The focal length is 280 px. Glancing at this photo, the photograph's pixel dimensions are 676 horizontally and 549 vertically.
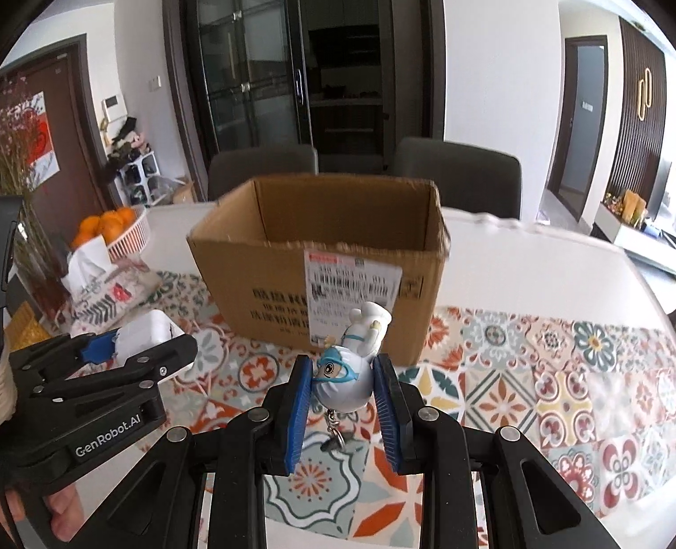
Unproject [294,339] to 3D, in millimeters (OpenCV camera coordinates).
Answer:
(-49, 71, 295)

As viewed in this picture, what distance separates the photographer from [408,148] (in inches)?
27.19

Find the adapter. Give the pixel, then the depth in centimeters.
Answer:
(142, 337), 12.8 centimeters

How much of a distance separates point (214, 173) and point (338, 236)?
1.915ft

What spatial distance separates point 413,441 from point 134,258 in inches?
22.32

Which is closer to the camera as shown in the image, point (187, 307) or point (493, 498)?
point (493, 498)

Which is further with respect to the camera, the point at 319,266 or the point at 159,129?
the point at 159,129

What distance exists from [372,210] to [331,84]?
331.9 cm

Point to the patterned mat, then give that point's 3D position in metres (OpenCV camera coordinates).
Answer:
(561, 373), at (0.278, 0.117, 0.241)

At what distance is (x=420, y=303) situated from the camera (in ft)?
0.701

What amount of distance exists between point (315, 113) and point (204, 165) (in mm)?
1827

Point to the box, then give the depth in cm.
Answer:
[329,270], 21.3 cm

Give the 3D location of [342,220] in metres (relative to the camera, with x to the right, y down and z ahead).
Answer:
(0.005, -0.069, 0.349)

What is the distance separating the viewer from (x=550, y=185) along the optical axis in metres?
2.620

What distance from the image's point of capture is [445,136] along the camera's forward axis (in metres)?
1.145

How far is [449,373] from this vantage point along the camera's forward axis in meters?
0.271

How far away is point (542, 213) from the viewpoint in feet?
5.082

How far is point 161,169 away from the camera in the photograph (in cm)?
162.1

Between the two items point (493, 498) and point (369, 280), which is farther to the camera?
point (369, 280)

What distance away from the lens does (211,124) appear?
145.8cm
